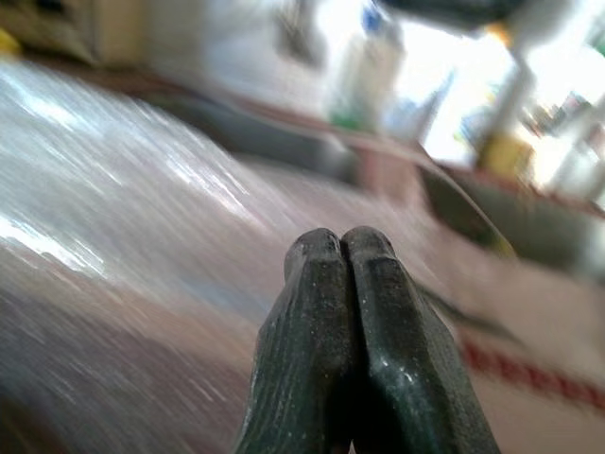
Q: What's the camera's distance to the point at (x=420, y=139)?
A: 102.3 cm B: 72.7 cm C: 51.7 cm D: 143.9 cm
A: B
Q: Q: distance between the point at (x=306, y=81) and the point at (x=88, y=248)?
A: 60.4 cm B: 31.8 cm
A: A
Q: What's the range from the camera to the point at (x=327, y=258)?
A: 7.4 cm B: 32.7 cm C: 15.6 cm D: 68.6 cm
A: A
Q: Tell me the distance from the viewpoint to the point at (x=137, y=343).
A: 5.7 cm B: 26.3 cm C: 56.6 cm D: 12.2 cm
A: B
Q: If I drew a straight line from the point at (x=420, y=139) to the point at (x=137, y=343), how long would it be?
A: 43.5 cm B: 62.4 cm
A: B
Q: Say how far the point at (x=327, y=258) is from the point at (x=511, y=318).
A: 58.7 cm B: 28.6 cm
A: B
Q: camera to the point at (x=88, y=248) longer than camera to the point at (x=511, y=318)?
A: No B: Yes
A: A
